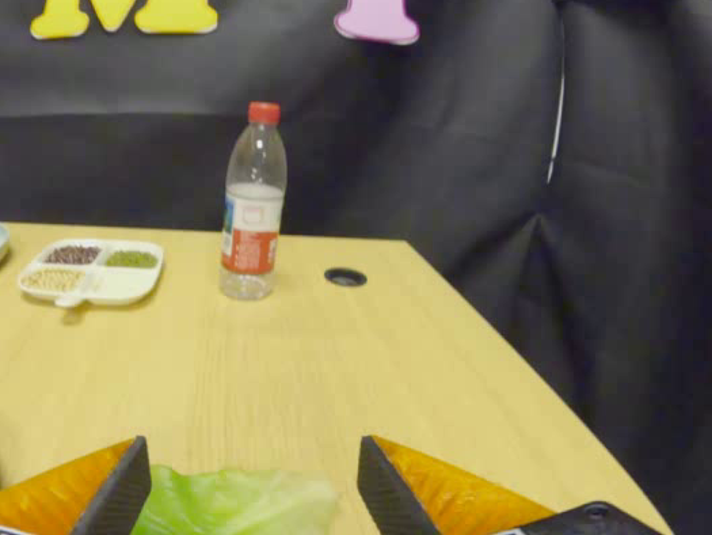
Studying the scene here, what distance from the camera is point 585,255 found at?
2.749 feet

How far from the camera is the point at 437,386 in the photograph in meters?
0.379

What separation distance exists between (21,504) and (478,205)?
936 mm

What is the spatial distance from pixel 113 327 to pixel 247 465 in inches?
8.51

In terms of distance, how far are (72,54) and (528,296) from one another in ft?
3.690

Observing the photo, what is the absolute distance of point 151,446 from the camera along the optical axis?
24.9cm

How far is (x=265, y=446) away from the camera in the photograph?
0.907 feet

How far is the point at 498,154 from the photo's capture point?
0.879 metres

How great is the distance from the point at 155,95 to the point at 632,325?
1.022 meters

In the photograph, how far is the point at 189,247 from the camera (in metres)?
0.590

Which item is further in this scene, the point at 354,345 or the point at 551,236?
the point at 551,236

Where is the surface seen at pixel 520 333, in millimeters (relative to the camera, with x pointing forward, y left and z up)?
(999, -404, -181)

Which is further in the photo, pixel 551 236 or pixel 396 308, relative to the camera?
pixel 551 236

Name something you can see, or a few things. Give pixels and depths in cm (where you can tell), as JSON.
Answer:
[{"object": "divided dish", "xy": [92, 272], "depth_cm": 43.3}, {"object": "clear bottle", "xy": [254, 208]}]

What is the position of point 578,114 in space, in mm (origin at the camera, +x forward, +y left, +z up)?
(818, -511, 369)

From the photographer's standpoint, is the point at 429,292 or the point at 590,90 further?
the point at 590,90

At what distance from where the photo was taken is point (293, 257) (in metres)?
0.613

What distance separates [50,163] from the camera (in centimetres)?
63.6
